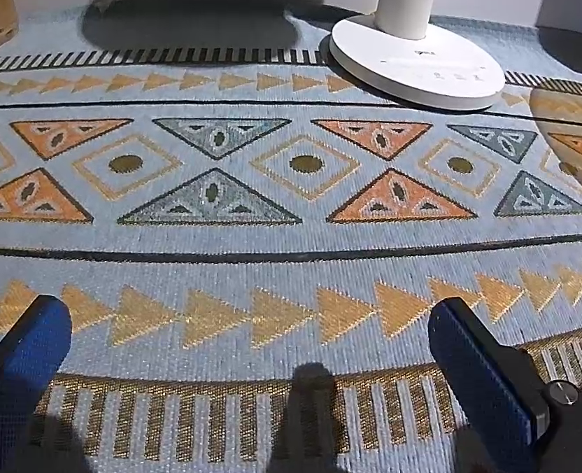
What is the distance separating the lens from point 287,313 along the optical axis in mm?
171

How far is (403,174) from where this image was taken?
239 mm

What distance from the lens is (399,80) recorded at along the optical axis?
284 mm

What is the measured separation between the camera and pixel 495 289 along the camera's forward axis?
7.43 inches

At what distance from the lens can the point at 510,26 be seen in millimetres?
413

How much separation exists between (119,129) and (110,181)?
0.160ft

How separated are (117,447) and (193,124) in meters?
0.19

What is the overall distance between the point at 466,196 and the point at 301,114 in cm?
11.6

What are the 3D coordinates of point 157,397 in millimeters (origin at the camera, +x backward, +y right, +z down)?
(-139, -45, 58)

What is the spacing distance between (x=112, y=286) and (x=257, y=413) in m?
0.08

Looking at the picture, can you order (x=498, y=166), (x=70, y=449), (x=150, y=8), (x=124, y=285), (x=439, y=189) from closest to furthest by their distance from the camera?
(x=70, y=449) < (x=124, y=285) < (x=439, y=189) < (x=498, y=166) < (x=150, y=8)

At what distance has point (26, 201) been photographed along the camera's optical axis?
18.9 cm

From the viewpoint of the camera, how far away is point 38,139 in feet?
0.73

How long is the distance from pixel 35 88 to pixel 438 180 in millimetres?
284

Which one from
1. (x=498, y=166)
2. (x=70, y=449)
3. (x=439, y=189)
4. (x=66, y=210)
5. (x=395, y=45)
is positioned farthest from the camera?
(x=395, y=45)

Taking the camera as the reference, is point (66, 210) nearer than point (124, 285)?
No

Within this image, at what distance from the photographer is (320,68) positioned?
0.31 meters

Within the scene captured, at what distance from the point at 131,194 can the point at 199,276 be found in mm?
61

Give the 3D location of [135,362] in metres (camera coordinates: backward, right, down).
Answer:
(-0.146, -0.056, 0.048)

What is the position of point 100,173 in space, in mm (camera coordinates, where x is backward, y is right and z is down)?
(-211, -101, -32)

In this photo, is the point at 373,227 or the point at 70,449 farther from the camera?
the point at 373,227

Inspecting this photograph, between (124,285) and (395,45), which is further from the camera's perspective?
(395,45)

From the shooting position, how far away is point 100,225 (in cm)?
18.7
